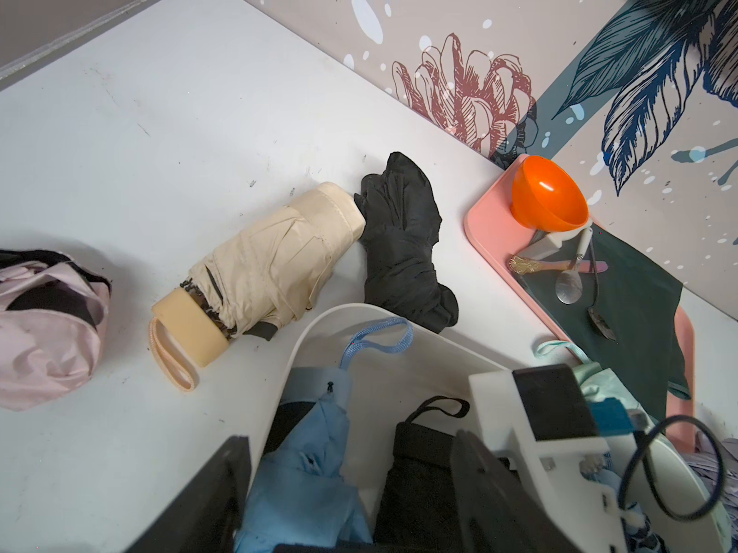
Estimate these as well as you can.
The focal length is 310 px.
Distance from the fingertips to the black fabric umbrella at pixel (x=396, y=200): 237 millimeters.
